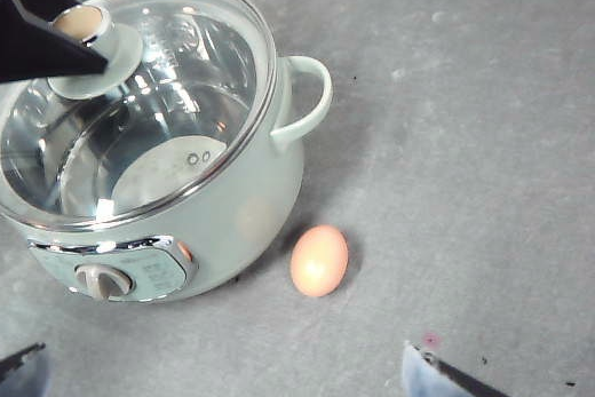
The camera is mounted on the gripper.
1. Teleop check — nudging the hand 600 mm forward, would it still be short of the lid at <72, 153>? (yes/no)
No
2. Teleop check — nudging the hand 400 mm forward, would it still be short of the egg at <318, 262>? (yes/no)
No
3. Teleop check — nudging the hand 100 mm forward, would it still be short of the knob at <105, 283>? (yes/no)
Yes
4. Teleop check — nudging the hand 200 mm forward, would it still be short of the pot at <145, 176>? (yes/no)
Yes
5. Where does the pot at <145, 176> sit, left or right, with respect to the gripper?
For alignment with the pot at <145, 176>, the direction of travel is left.
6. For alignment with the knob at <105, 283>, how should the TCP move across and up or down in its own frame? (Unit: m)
In gripper coordinates, pointing the fingers straight at the knob at <105, 283> calls for a shift of 0.091 m left and 0.073 m down.
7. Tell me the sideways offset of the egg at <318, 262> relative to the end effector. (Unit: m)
The lateral shift required before the jaws line up with the egg at <318, 262> is 0.061 m right.
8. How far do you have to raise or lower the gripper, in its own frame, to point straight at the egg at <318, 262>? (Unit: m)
In the end effector's frame, the vertical correction needed to align with the egg at <318, 262> is 0.070 m down.
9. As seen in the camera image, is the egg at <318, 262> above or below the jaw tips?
In the camera image, the egg at <318, 262> is above the jaw tips.
